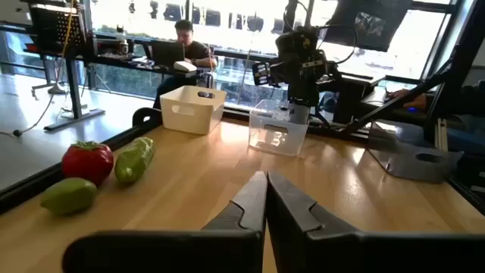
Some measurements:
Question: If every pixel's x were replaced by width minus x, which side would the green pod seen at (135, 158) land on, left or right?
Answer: Right.

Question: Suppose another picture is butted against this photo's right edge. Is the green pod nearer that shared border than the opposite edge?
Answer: No.

